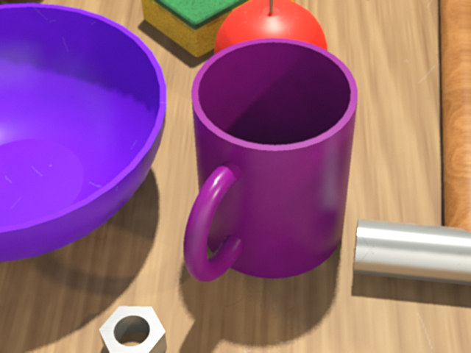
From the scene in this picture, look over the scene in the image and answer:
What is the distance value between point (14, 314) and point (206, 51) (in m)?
0.206

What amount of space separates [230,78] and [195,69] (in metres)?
0.120

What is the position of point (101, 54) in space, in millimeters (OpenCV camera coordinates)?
(-74, -67, 486)

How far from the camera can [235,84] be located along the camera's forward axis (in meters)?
0.423

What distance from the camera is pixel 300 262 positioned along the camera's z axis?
16.71 inches

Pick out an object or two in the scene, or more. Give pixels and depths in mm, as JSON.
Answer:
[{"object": "nut", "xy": [131, 323], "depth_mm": 407}]

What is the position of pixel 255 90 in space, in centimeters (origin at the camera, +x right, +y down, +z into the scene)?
(0.9, -4.2, 43.2)

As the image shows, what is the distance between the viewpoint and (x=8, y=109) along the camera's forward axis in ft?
1.637

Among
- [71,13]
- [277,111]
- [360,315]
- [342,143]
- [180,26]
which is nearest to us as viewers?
[342,143]

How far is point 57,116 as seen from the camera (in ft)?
1.635

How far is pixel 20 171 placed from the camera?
1.562 ft

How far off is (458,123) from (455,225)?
6.8 centimetres

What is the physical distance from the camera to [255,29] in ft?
1.544

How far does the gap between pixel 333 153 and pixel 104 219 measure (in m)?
0.111

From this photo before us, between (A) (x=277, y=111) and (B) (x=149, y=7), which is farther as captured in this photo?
(B) (x=149, y=7)

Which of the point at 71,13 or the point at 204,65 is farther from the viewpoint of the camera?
the point at 71,13

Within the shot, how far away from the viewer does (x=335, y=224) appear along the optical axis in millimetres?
424

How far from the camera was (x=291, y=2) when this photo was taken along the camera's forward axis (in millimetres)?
488
